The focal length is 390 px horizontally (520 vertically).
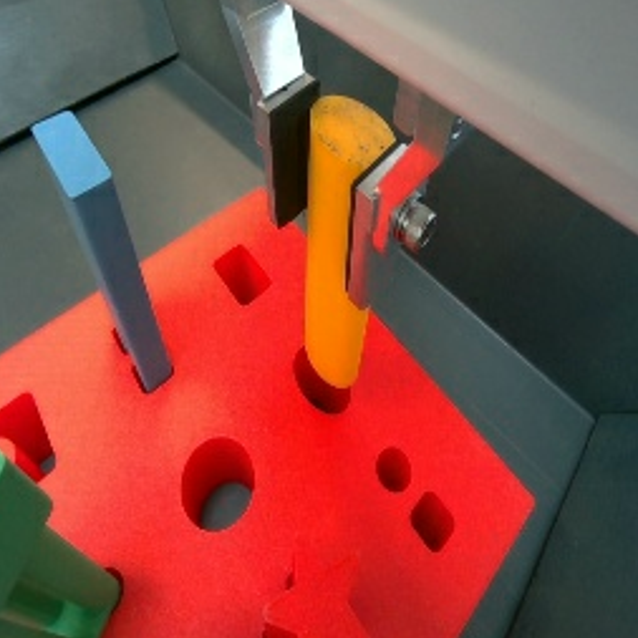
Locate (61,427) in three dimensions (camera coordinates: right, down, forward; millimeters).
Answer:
(-132, 42, 197)

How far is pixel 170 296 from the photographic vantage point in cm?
24.0

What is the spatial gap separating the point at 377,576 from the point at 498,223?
7.89 inches

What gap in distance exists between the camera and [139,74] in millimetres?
439

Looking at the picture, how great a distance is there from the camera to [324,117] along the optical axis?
0.452 ft

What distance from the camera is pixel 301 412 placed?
0.697 ft

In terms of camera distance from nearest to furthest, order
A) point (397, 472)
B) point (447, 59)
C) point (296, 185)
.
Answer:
point (447, 59)
point (296, 185)
point (397, 472)

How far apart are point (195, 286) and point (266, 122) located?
130mm

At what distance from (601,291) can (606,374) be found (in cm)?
4.5

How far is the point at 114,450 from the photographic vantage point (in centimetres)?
19.4

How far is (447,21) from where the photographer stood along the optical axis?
6.6 cm

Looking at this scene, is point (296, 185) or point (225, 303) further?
point (225, 303)

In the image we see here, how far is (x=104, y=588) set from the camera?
0.15m

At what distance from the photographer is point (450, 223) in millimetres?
306

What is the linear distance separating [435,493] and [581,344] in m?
0.15

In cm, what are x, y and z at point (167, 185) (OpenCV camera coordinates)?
(-14.0, -9.3, 36.0)

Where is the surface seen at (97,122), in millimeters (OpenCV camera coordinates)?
(-228, -151, 395)

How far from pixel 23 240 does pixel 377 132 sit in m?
0.32

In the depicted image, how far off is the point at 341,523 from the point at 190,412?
0.09 meters

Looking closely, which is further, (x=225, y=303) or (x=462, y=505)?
(x=225, y=303)

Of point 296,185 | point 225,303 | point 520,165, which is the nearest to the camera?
point 296,185

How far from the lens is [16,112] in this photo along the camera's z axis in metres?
0.37

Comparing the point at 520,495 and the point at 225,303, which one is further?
the point at 225,303
